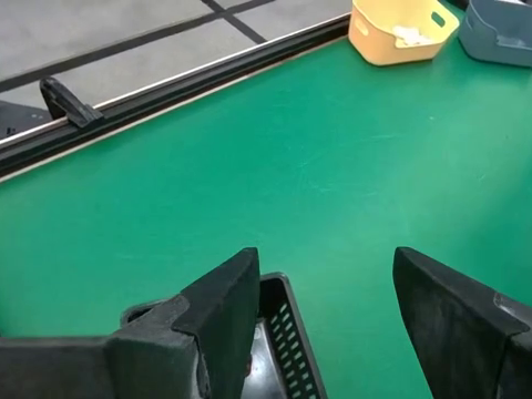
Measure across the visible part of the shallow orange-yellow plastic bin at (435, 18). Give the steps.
Real size: about 16.4 cm
Edges: (349, 32), (451, 32)
Apparent size = 451 - 349 = 102 px
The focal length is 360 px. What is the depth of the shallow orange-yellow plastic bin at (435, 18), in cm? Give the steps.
Distance = focal length * real size / apparent size = 360 * 16.4 / 102 = 57.9 cm
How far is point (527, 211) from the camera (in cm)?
42.7
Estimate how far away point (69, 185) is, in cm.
33.9
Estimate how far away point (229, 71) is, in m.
0.46
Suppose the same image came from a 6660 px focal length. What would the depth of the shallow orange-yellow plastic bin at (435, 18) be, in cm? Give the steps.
Distance = focal length * real size / apparent size = 6660 * 16.4 / 102 = 1070.8 cm
